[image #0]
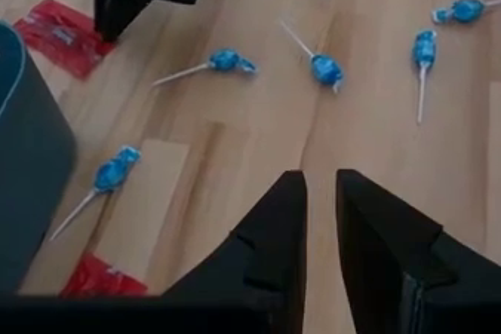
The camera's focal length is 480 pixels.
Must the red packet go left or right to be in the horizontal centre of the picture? right
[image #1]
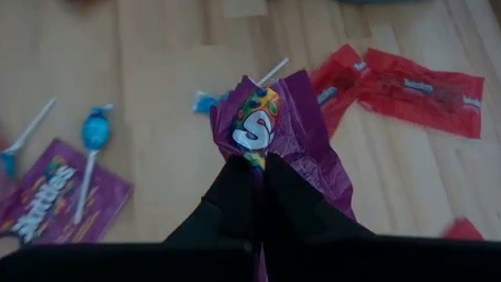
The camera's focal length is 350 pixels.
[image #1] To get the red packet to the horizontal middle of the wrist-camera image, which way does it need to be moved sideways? left
